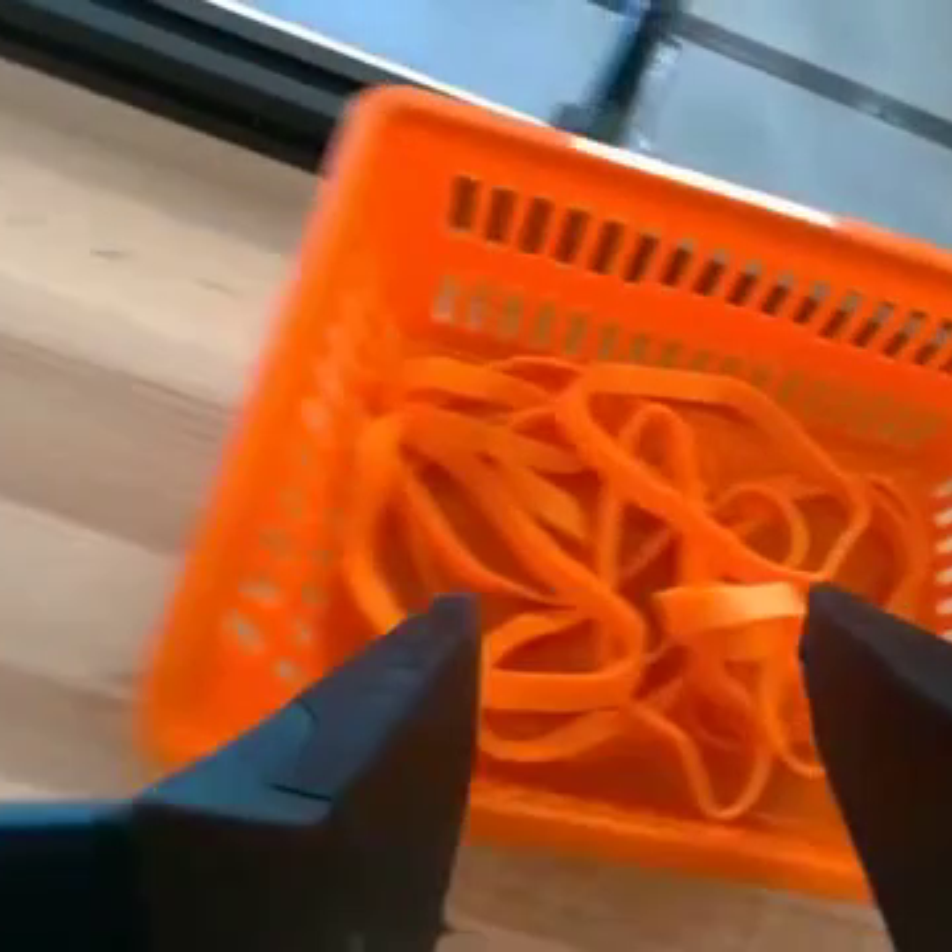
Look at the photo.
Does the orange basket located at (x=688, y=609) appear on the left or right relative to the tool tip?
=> right
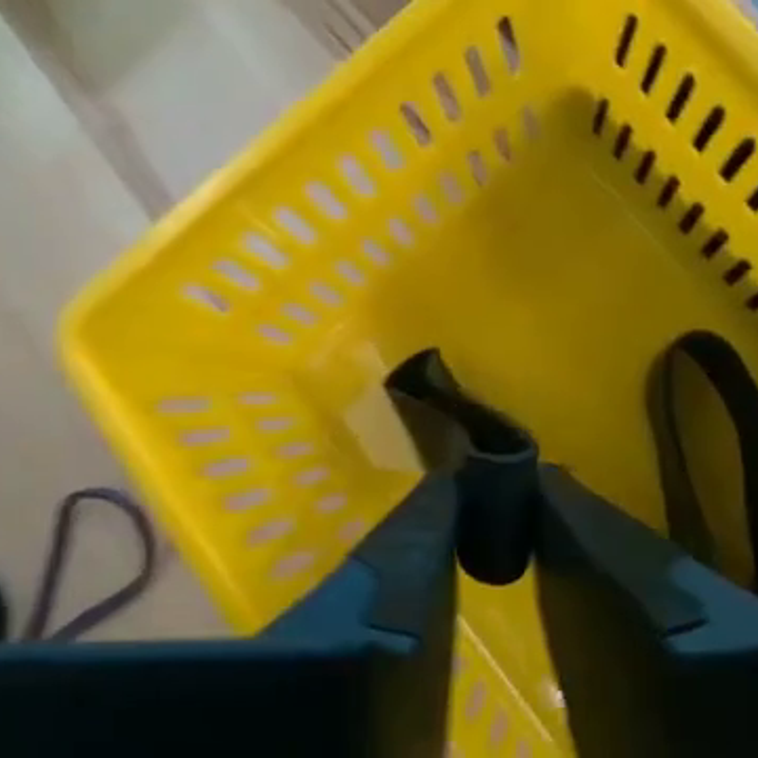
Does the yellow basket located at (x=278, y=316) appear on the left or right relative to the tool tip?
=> left
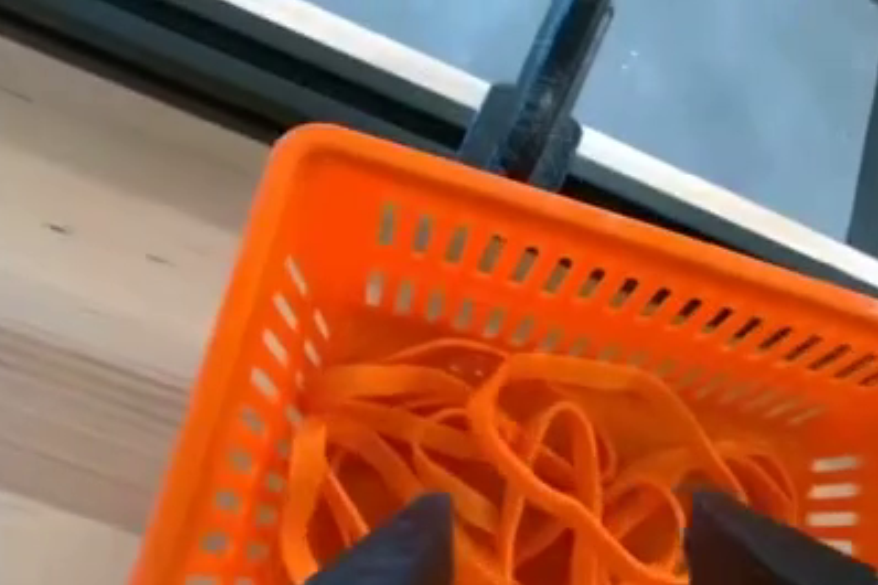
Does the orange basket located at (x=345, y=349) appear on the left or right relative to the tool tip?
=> left
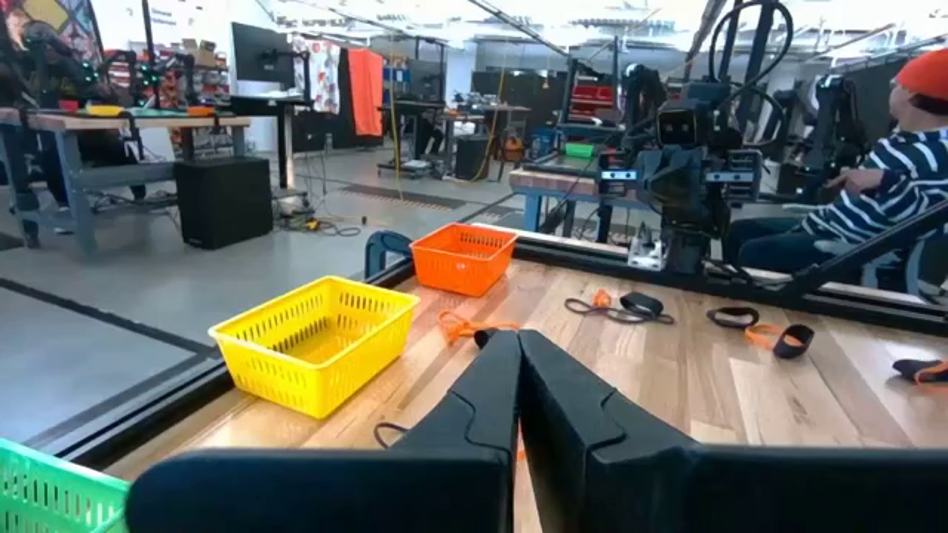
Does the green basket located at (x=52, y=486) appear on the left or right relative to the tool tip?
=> left
